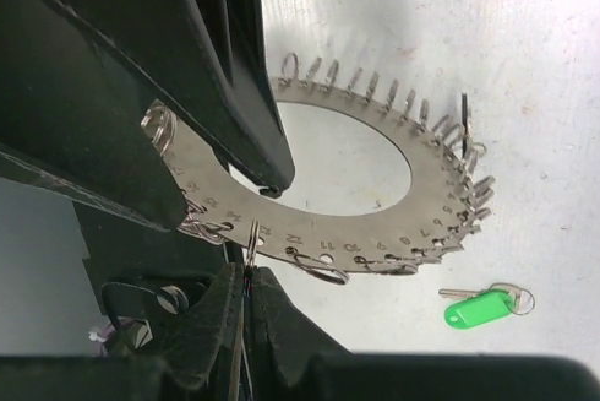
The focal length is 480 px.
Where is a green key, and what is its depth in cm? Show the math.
Pixel: (494, 305)
Edge pixels: (445, 320), (513, 298)
Apparent size = √((513 − 445)² + (320 − 298)²) = 71 px
Real size ≈ 4.8 cm
Depth = focal length × real size ÷ apparent size = 480 × 4.8 ÷ 71 = 32.5 cm
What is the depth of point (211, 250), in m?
0.399
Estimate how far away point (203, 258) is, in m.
0.404
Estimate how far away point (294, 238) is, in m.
0.158
